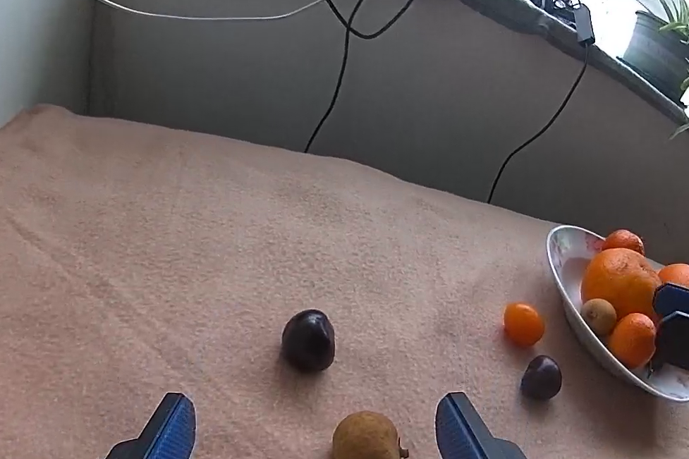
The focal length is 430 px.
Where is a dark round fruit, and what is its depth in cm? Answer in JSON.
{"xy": [307, 338], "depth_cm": 18.6}
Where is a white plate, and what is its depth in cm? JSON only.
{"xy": [572, 245], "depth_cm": 31.7}
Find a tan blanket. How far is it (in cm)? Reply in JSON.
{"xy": [91, 267], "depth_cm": 19.6}
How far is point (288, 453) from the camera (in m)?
0.16
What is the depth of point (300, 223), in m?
0.27
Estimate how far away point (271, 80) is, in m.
0.42
